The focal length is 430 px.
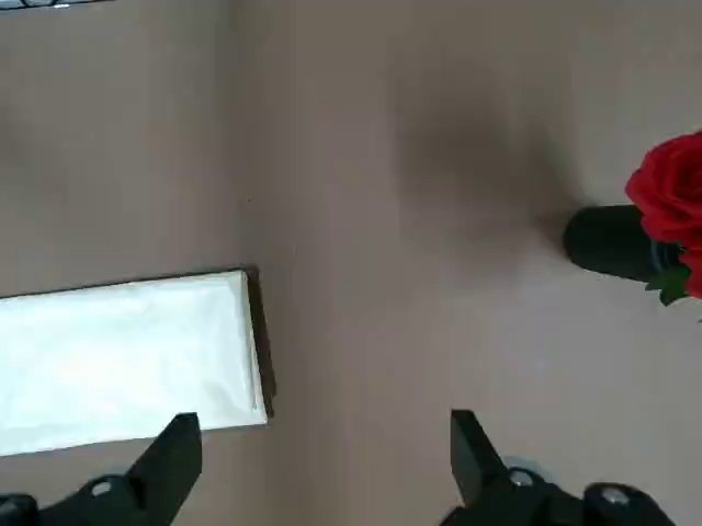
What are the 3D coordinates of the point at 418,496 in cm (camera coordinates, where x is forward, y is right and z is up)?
(67.1, 10.5, -37.0)

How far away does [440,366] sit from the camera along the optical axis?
0.649 m

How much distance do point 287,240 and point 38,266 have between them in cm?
37.5

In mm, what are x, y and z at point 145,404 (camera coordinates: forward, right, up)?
(651, -320, -217)

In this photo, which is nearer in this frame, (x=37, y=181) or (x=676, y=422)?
(x=37, y=181)

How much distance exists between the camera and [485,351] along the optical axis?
0.647 m

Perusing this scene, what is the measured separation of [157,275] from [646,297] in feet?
2.424

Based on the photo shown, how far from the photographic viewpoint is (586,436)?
662mm

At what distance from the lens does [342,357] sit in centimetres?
64.7

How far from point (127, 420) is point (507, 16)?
0.822 m

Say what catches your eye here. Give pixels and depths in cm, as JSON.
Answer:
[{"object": "cream-colored tablecloth", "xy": [126, 356], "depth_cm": 64.4}, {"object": "brown tabletop", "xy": [417, 219], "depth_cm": 62.5}]

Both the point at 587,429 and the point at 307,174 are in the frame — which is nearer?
the point at 307,174

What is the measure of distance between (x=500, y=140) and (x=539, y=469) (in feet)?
1.686

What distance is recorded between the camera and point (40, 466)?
662 mm

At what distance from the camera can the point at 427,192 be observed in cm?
62.0

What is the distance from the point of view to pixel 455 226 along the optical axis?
2.054 ft

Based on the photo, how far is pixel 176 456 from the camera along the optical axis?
4.74 inches
